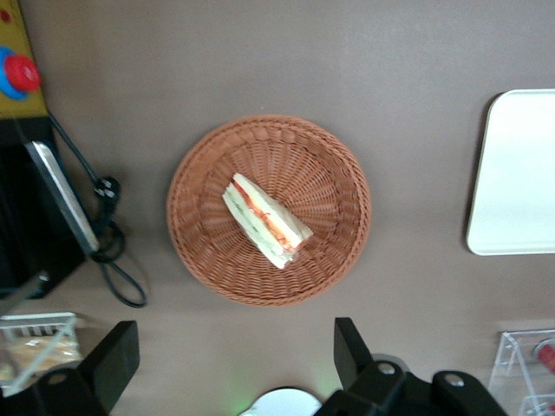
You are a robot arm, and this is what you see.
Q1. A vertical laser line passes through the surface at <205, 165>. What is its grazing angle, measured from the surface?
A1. 39°

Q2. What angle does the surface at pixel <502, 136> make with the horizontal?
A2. 1°

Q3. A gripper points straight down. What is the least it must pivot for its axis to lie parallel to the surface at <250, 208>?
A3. 46°

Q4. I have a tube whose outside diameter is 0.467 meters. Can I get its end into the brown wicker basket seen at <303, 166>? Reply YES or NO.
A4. NO

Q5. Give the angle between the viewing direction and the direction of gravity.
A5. 18°

